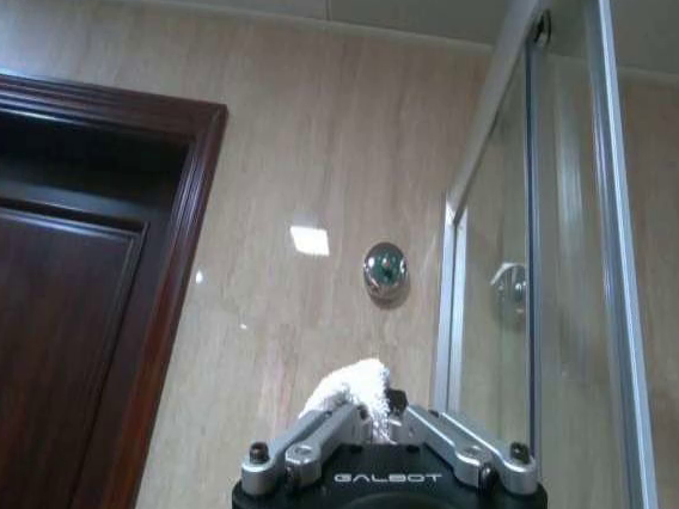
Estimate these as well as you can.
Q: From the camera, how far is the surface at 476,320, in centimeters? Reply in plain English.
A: The surface at 476,320 appears at a camera distance of 72.9cm.
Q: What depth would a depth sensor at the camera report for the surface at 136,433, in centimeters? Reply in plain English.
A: The distance between the camera and the surface at 136,433 comes out to 70.7cm.
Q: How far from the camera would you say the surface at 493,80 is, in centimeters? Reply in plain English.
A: The surface at 493,80 lies at roughly 59.3cm from the camera.
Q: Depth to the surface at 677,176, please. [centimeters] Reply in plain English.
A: The scene depth at the surface at 677,176 is 79.1cm.
